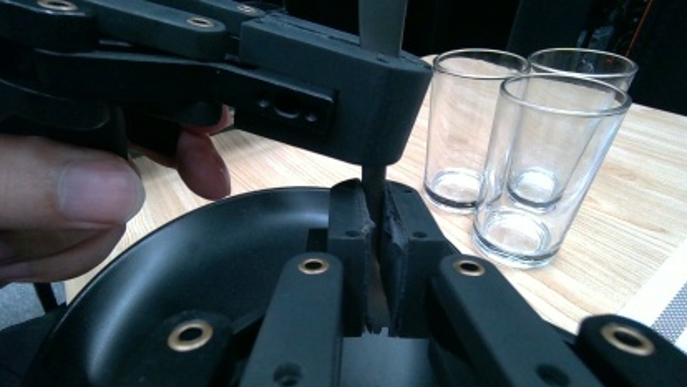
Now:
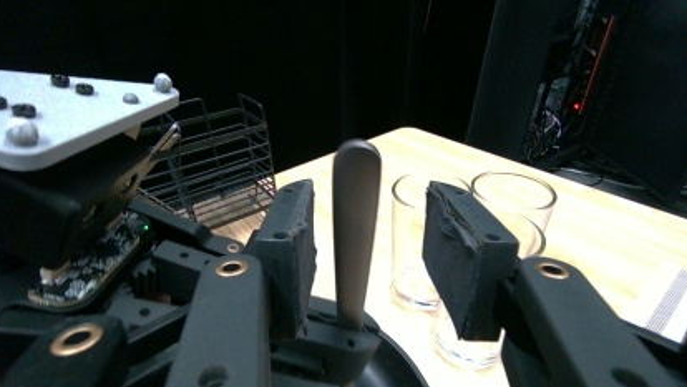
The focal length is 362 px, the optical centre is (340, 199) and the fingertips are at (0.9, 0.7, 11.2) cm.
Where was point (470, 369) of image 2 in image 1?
[515, 268]
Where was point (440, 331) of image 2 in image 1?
[480, 228]
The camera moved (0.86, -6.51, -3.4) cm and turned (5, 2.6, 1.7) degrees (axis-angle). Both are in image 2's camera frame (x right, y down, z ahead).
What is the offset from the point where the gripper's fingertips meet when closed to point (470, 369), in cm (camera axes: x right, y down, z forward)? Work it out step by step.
In image 1: (515, 268)
Lens distortion: small
Without the rotation = (515, 268) rotated by (-5, -2.6, -1.7) degrees = (501, 295)
Shift in y = 295 - 369 = -74 px
Pixels from centre = 295 - 199 = 96 px
Depth = (focal length * move down - pixels from centre * move ahead) / shift = (362 * (-6.51) - 96 * (-3.4)) / (-74) = (-2356.62 - (-326.4)) / (-74) = -2030.22 / (-74) = 27.4 cm
Right of the camera = (x - centre x) * depth / focal length = (470 - 340) * 27.4 / 362 = 9.8 cm
Down from the camera = (y - centre y) * depth / focal length = (369 - 199) * 27.4 / 362 = 12.9 cm
From the fingertips = (right, down, depth) - fingertips = (9.8, 12.9, 27.4) - (0.9, 0.7, 11.2) = (8.9, 12.2, 16.2) cm
Would the fingertips close on that exact spot? no
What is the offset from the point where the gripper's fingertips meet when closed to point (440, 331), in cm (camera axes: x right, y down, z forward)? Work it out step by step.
In image 1: (480, 228)
Lens distortion: small
Without the rotation = (480, 228) rotated by (-5, -2.6, -1.7) degrees = (464, 255)
Shift in y = 255 - 331 = -76 px
Pixels from centre = 255 - 199 = 56 px
Depth = (focal length * move down - pixels from centre * move ahead) / shift = (362 * (-6.51) - 56 * (-3.4)) / (-76) = (-2356.62 - (-190.4)) / (-76) = -2166.22 / (-76) = 28.5 cm
Right of the camera = (x - centre x) * depth / focal length = (440 - 340) * 28.5 / 362 = 7.9 cm
Down from the camera = (y - centre y) * depth / focal length = (331 - 199) * 28.5 / 362 = 10.4 cm
From the fingertips = (right, down, depth) - fingertips = (7.9, 10.4, 28.5) - (0.9, 0.7, 11.2) = (7.0, 9.7, 17.3) cm
Would the fingertips close on that exact spot? no
